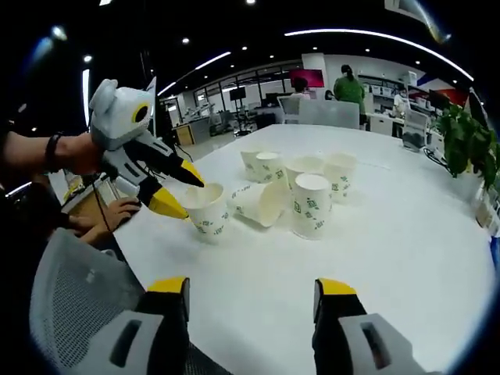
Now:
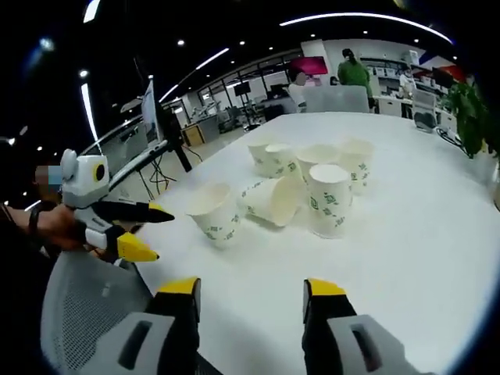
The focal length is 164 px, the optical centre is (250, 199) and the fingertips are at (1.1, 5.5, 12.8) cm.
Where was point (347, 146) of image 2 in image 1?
[333, 159]
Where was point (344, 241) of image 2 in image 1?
[323, 243]
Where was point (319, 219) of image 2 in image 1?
[301, 222]
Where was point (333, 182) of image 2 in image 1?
[316, 189]
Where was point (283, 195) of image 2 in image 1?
[269, 199]
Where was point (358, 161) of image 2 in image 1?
[340, 173]
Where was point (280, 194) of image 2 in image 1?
[267, 198]
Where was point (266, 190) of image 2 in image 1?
[254, 193]
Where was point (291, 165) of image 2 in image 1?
[278, 172]
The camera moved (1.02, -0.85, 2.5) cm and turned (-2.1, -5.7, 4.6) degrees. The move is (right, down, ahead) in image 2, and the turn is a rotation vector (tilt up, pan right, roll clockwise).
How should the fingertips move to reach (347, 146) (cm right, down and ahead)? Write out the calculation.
In image 1: (333, 159)
Lens distortion: too large to triangulate
Depth by eye ≈ 23.9 cm
Right of the camera ≈ 16.7 cm
Down from the camera ≈ -9.2 cm
From the fingertips = (right, down, depth) - fingertips = (16.7, -9.2, 23.9) - (1.1, 5.5, 12.8) = (15.6, -14.7, 11.1) cm
Between the fingers? no
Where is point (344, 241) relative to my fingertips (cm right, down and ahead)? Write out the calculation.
In image 1: (323, 243)
Lens distortion: too large to triangulate
Depth by eye ≈ 19.5 cm
Right of the camera ≈ 12.8 cm
Down from the camera ≈ 5.9 cm
From the fingertips = (right, down, depth) - fingertips = (12.8, 5.9, 19.5) - (1.1, 5.5, 12.8) = (11.7, 0.4, 6.7) cm
Between the fingers? no
